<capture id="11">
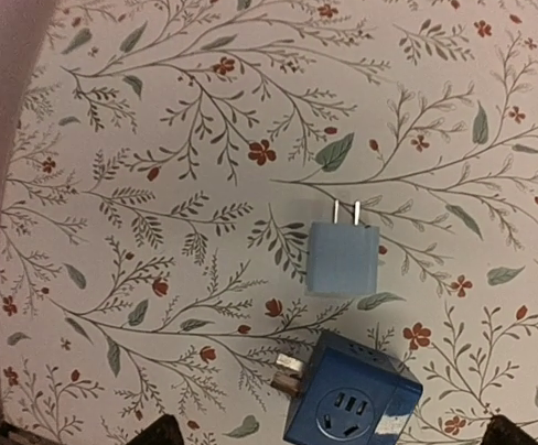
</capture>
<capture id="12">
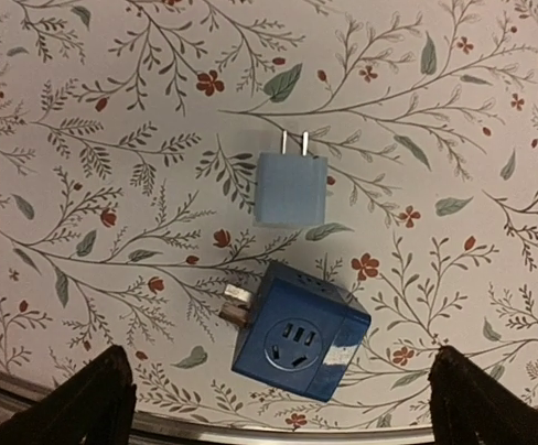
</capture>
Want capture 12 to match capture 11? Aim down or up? Up
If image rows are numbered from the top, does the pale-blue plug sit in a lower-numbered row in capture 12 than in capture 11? Yes
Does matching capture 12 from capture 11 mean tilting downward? Yes
